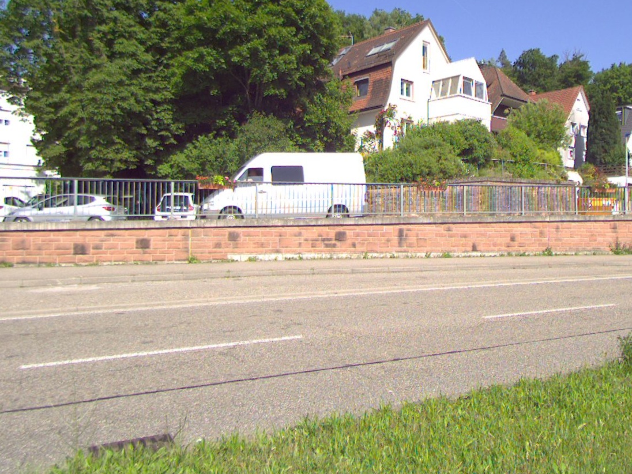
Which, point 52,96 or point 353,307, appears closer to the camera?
point 353,307

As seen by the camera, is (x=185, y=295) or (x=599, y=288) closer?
(x=185, y=295)

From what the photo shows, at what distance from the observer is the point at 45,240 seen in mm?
13922

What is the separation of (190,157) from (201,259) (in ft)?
48.8

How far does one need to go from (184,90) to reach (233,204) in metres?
13.4

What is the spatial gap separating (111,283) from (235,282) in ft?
7.47

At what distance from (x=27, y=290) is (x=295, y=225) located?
7.85 metres

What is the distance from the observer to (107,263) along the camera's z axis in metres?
13.3

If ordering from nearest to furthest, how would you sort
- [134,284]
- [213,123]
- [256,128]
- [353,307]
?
[353,307], [134,284], [256,128], [213,123]

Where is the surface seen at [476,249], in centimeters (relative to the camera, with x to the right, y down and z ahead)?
(527, 41, 1834)

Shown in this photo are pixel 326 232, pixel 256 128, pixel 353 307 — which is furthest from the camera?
pixel 256 128

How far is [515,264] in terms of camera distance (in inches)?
584

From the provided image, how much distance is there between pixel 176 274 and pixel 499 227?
11042mm

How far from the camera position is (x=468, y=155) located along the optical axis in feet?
87.6

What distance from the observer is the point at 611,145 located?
185 ft

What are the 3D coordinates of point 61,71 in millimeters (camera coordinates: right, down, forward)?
(-12525, -7894, 28686)

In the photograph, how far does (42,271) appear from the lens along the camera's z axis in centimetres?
1161

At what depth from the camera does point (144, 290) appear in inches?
396

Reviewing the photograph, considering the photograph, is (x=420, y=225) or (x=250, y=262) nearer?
(x=250, y=262)

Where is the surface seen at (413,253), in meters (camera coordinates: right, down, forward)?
(2.94, 0.48, 16.95)

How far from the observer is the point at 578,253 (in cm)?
1724

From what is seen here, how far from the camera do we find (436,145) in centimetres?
2540

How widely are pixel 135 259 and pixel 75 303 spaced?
579 centimetres
